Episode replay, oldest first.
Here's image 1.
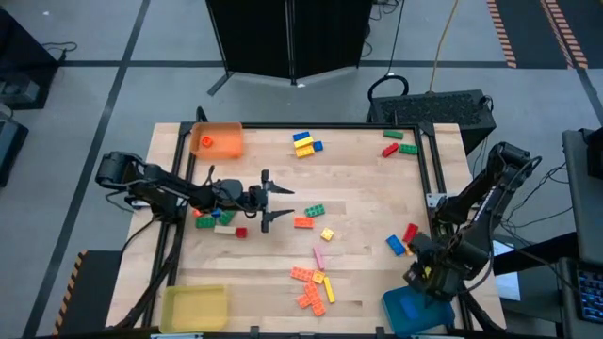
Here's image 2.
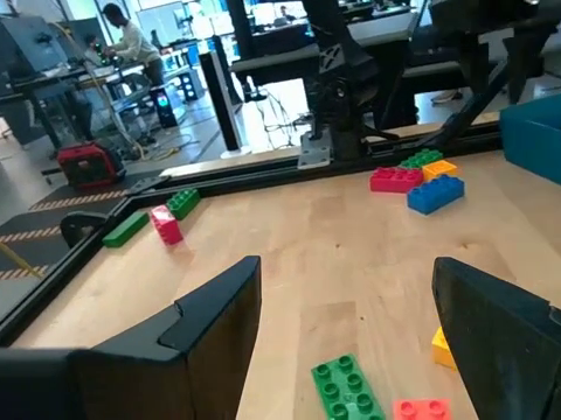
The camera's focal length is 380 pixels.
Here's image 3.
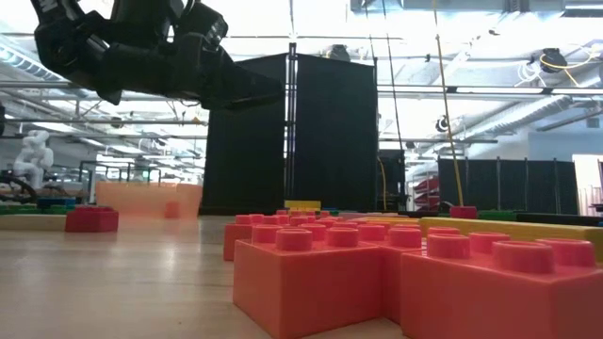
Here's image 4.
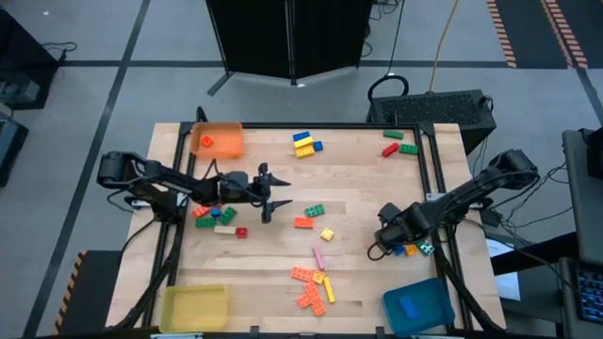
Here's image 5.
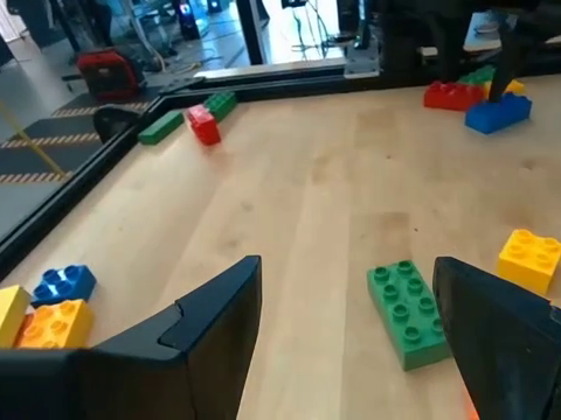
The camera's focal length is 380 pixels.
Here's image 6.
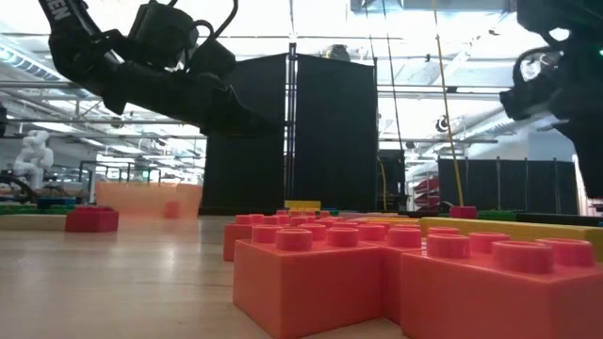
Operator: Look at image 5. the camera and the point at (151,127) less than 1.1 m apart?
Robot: Yes
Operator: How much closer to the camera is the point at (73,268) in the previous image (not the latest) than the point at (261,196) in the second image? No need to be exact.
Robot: 0.27 m
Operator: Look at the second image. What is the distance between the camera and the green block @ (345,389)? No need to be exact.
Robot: 0.24 m
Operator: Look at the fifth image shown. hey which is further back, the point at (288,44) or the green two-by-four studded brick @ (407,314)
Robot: The point at (288,44)
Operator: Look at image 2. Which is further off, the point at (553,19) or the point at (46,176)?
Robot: The point at (46,176)
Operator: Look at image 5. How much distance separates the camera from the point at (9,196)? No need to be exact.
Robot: 2.44 m
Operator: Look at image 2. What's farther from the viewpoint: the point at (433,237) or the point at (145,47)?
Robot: The point at (145,47)
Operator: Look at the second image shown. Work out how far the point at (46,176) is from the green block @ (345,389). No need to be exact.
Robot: 4.65 m
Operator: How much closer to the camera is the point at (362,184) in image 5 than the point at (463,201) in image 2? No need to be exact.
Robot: 0.08 m
